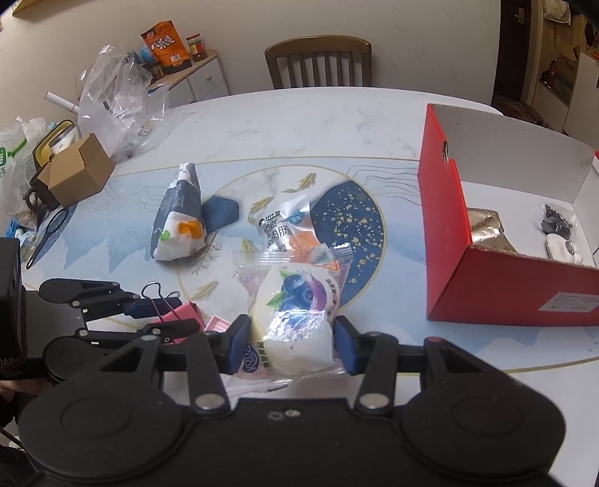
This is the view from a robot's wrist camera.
> What's farther from the viewpoint: pixel (319, 96) or the blueberry snack pack at (296, 315)? Reply in plain English.
Between pixel (319, 96) and the blueberry snack pack at (296, 315), the greater distance from the camera belongs to pixel (319, 96).
> distance camera pixel (286, 390)
Reply in plain English.
As far as I can tell, pixel (286, 390) is 21.3 cm from the camera.
> Farther one, pixel (69, 199) or the gold foil packet at (485, 229)? Reply in plain English.
Depth comparison of pixel (69, 199) and the gold foil packet at (485, 229): the farther is pixel (69, 199).
> Can you tell me whether pixel (479, 410) or pixel (245, 181) is closer to the camera? Reply in plain English.
Checking pixel (479, 410) against pixel (245, 181), the one with less depth is pixel (479, 410).
> In three-dimensional space, how far apart are pixel (479, 410) and the blueberry snack pack at (296, 315)? Reply in plain English.
The 3D distance between pixel (479, 410) and the blueberry snack pack at (296, 315) comes to 10.0 cm.
